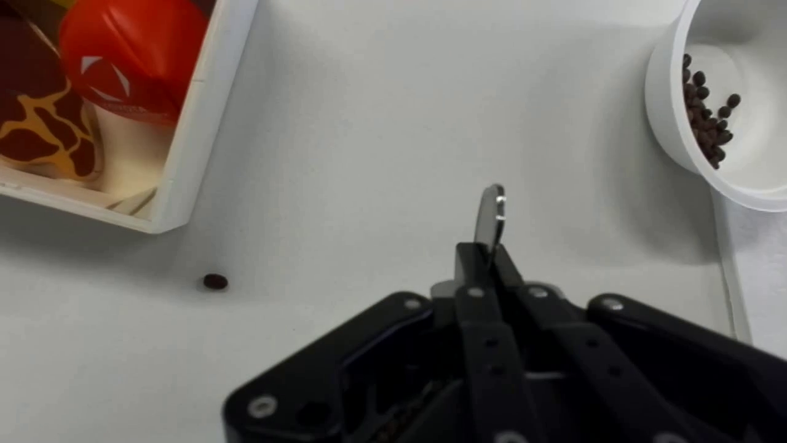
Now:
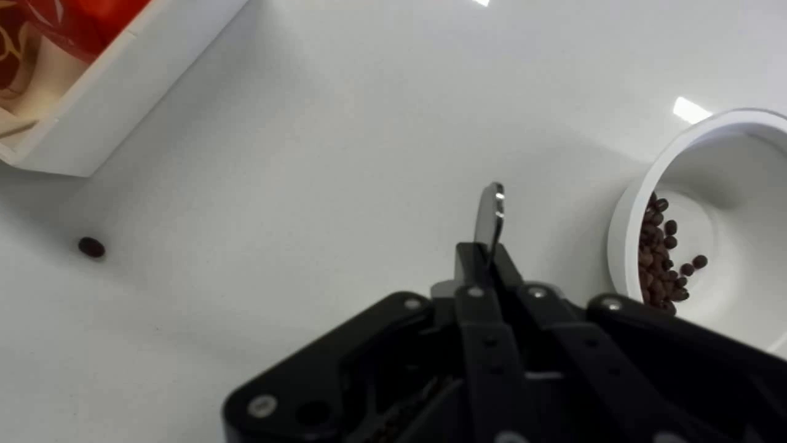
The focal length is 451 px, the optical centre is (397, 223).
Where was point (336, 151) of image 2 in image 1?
[382, 120]
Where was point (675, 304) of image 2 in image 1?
[722, 147]
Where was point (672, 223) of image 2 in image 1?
[700, 74]
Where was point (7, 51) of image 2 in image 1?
[79, 139]
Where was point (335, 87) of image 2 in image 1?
[361, 61]
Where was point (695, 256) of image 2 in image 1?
[728, 97]
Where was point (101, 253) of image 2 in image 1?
[224, 284]
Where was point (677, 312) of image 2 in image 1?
[726, 154]
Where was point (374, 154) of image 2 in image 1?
[416, 111]
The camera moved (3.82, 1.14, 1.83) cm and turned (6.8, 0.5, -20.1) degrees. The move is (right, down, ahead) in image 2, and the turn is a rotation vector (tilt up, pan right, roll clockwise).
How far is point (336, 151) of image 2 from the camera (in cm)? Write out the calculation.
Match in image 1: (382, 120)
Lens distortion: small
Without the rotation = (382, 120) rotated by (-6.8, -0.5, 20.1) degrees = (405, 174)
Shift in x = 405 - 336 = 69 px
Pixels from centre = 405 - 397 = 8 px
Depth = (focal length * move right - pixels from centre * move ahead) / shift = (451 * 3.82 - 8 * 1.83) / 69 = (1722.82 - 14.64) / 69 = 1708.18 / 69 = 24.8 cm
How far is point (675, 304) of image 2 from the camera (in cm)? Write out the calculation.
Match in image 1: (722, 147)
Lens distortion: small
Without the rotation = (722, 147) rotated by (-6.8, -0.5, 20.1) degrees = (714, 315)
Shift in x = 714 - 675 = 39 px
Pixels from centre = 714 - 397 = 317 px
Depth = (focal length * move right - pixels from centre * move ahead) / shift = (451 * 3.82 - 317 * 1.83) / 39 = (1722.82 - 580.11) / 39 = 1142.71 / 39 = 29.3 cm
